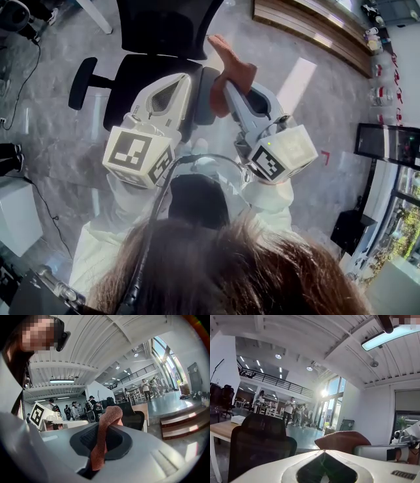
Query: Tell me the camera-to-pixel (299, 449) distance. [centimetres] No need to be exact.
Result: 164cm from the camera.
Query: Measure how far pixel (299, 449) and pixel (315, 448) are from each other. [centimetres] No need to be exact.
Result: approx 45cm
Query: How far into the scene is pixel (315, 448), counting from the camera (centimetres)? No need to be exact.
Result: Estimated at 181cm.
